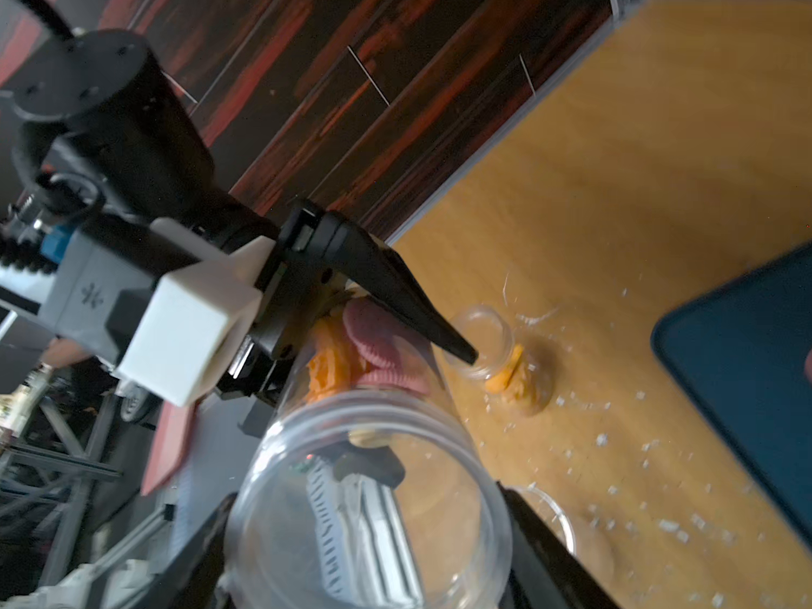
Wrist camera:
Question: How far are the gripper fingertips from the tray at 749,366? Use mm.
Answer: 375mm

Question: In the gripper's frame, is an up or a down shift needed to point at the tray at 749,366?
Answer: down

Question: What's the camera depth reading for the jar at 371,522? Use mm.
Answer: 84mm

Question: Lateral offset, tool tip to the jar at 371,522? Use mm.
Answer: right 1mm

